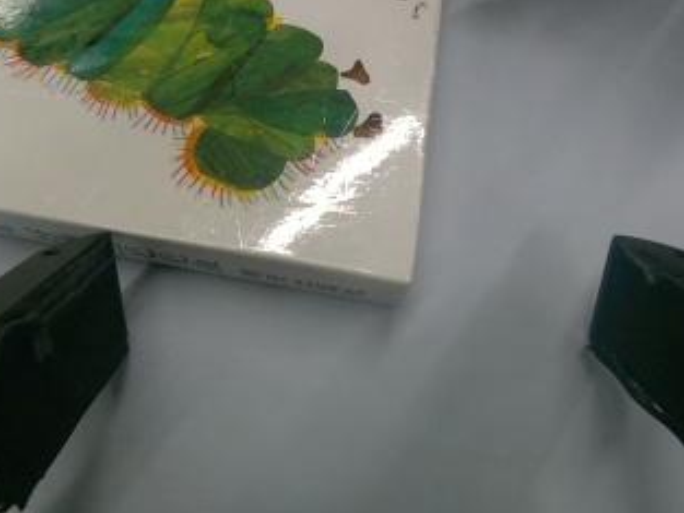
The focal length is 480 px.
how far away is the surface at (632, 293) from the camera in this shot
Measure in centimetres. 7.8 cm
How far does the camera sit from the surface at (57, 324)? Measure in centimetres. 6.5 cm
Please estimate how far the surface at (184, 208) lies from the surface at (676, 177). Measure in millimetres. 116 mm
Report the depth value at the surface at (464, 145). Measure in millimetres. 118 mm
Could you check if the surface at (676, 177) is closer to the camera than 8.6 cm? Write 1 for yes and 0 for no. 0
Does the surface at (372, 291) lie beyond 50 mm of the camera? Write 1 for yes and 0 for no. 1
